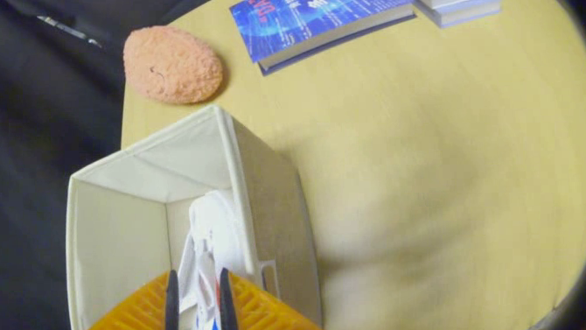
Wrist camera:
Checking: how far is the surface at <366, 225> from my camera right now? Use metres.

Around 0.304 metres.

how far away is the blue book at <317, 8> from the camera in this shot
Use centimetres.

The camera is 36.2 centimetres from the blue book at <317, 8>.

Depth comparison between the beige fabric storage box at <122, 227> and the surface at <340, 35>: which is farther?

The surface at <340, 35> sits farther back.

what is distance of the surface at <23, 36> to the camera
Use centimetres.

The surface at <23, 36> sits about 35.3 centimetres away.

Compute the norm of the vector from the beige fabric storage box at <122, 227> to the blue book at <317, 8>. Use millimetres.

About 427 millimetres apart.

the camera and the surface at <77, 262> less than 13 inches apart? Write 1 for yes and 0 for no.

1

